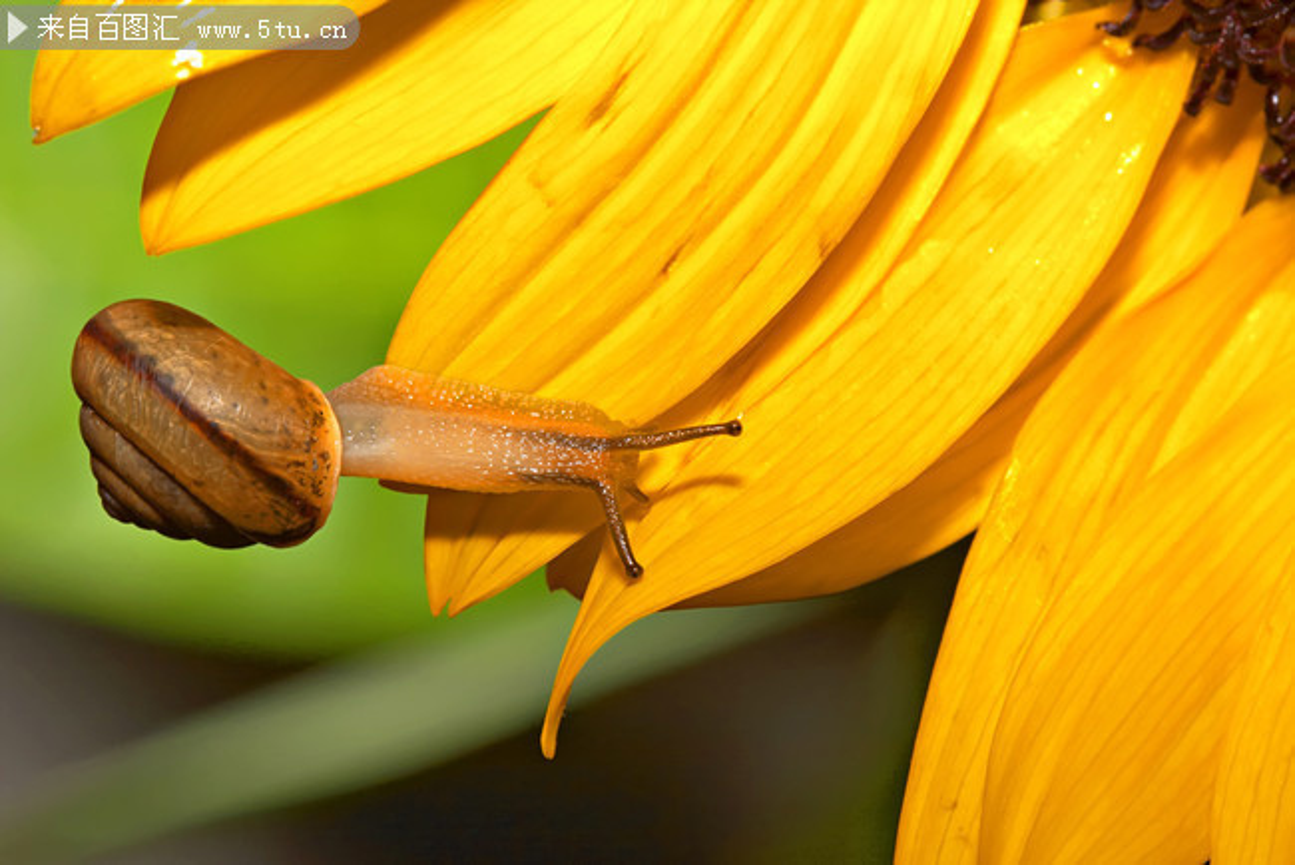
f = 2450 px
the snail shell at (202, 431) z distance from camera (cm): 12
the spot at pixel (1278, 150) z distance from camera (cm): 13
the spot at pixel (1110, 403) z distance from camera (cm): 13
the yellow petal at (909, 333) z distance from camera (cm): 12
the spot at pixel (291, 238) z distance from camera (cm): 12
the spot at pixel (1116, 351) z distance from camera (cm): 13
